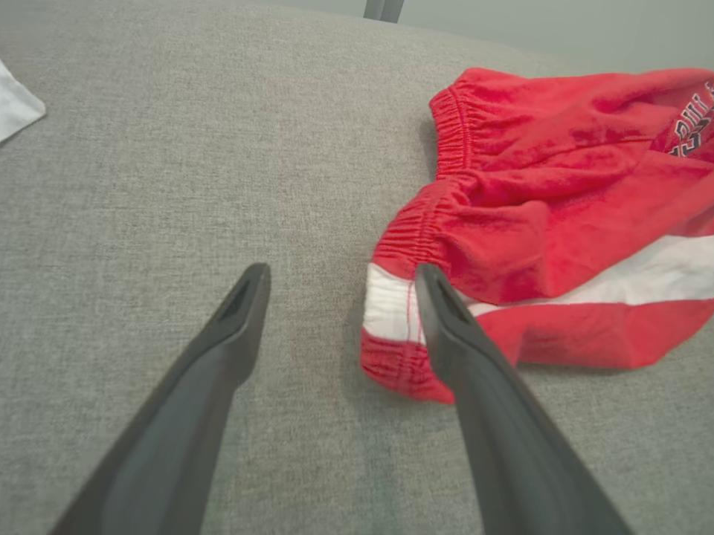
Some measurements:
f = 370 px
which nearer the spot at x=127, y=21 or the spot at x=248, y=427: The spot at x=248, y=427.
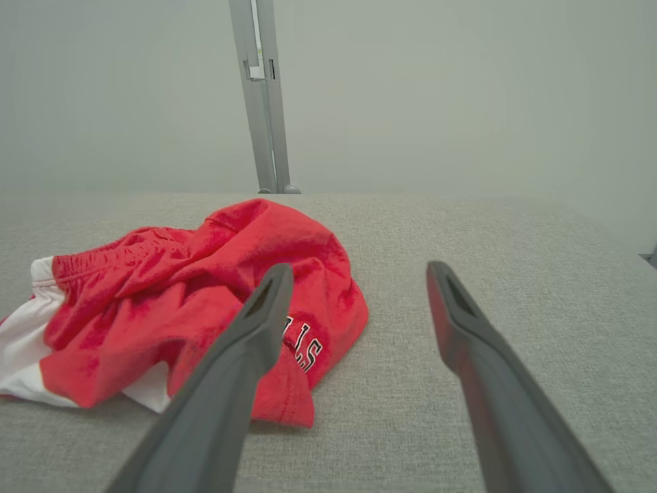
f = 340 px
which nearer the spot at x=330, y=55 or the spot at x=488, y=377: The spot at x=488, y=377.
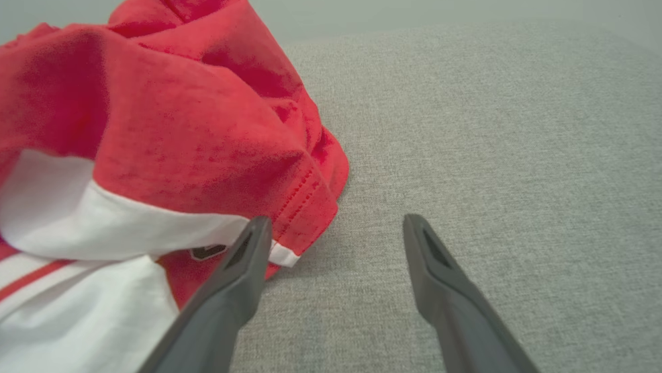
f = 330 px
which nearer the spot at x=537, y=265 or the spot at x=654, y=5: The spot at x=537, y=265.
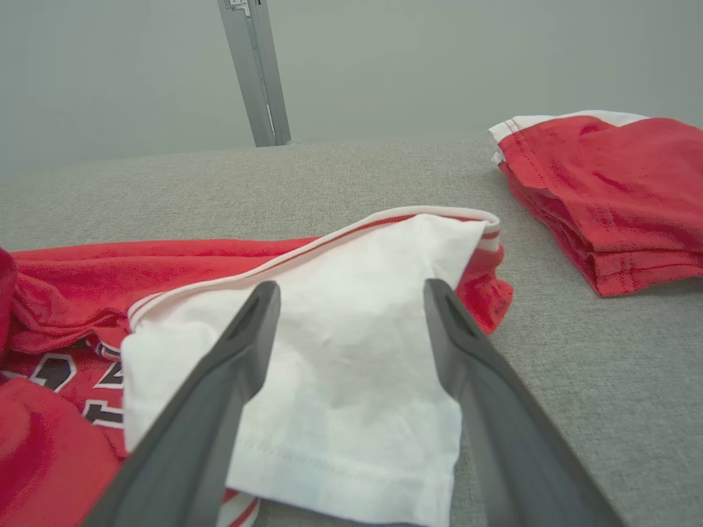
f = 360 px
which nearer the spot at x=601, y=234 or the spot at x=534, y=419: The spot at x=534, y=419.
